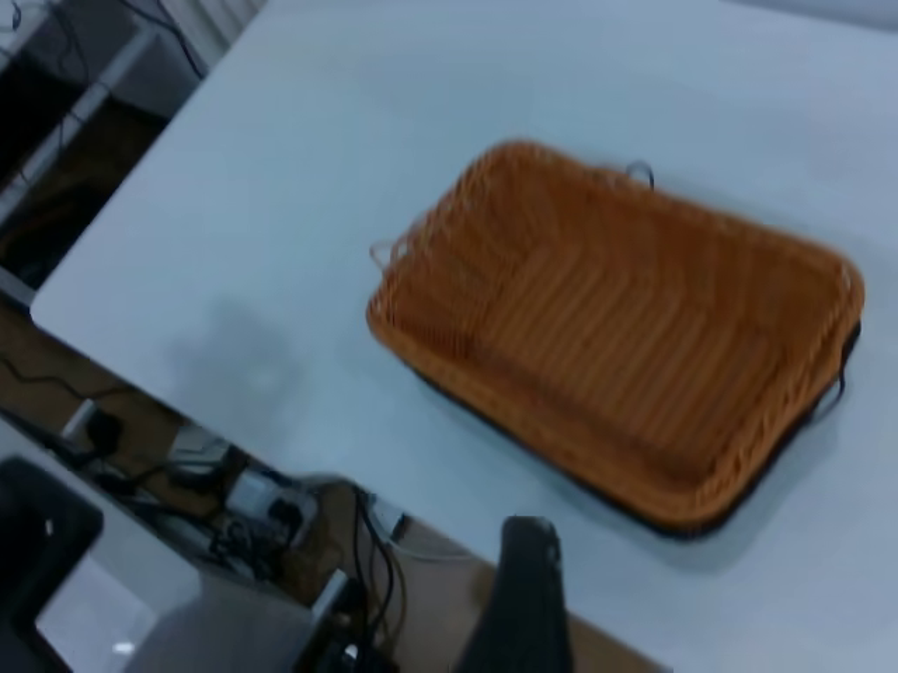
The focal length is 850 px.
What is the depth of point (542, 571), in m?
0.11
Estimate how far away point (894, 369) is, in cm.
60.2
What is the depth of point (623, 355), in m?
0.64
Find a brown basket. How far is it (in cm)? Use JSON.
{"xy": [618, 324], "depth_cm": 65.1}
